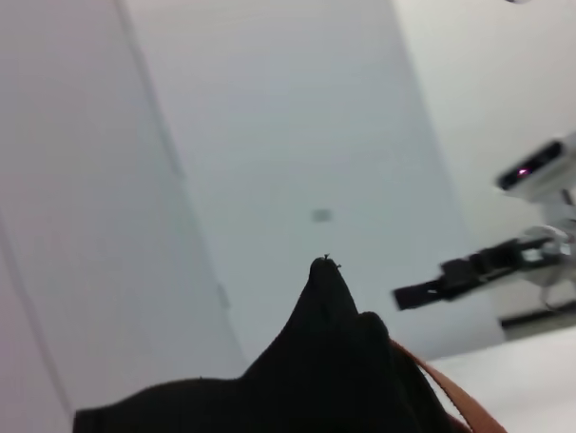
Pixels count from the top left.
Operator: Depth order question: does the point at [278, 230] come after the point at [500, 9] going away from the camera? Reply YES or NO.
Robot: NO
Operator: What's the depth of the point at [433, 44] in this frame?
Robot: 1795 millimeters
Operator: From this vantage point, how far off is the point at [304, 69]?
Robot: 946 millimeters
